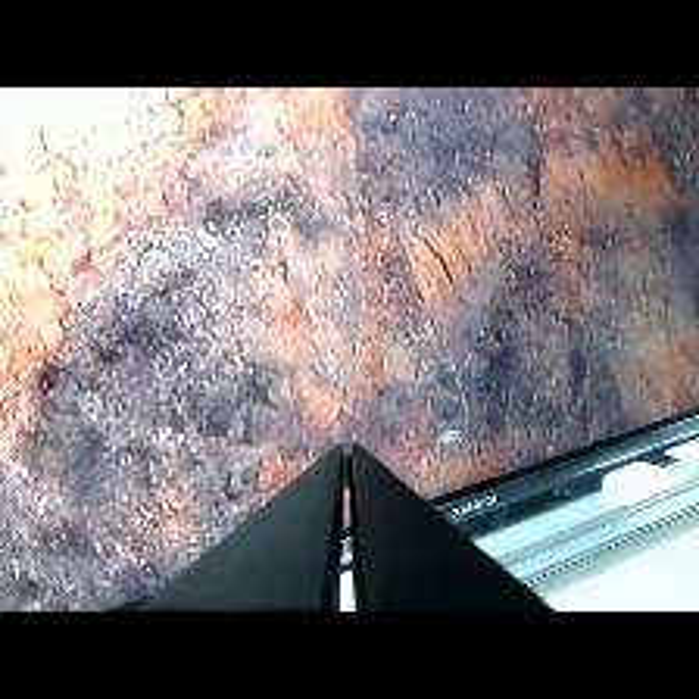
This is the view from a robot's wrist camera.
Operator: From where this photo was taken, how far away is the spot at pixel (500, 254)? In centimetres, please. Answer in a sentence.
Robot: The distance between the lens and the spot at pixel (500, 254) is 37 centimetres.
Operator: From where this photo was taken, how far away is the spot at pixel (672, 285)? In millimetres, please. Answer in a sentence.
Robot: Looking through the camera, the spot at pixel (672, 285) is about 422 millimetres away.
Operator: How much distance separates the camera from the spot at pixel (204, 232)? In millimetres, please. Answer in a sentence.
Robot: The spot at pixel (204, 232) has a depth from the camera of 299 millimetres.
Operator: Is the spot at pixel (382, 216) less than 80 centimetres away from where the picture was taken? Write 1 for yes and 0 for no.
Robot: 1
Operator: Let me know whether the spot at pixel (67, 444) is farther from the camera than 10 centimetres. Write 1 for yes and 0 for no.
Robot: 1
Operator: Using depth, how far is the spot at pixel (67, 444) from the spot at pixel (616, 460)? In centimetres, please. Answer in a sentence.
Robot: The spot at pixel (67, 444) and the spot at pixel (616, 460) are 29 centimetres apart.
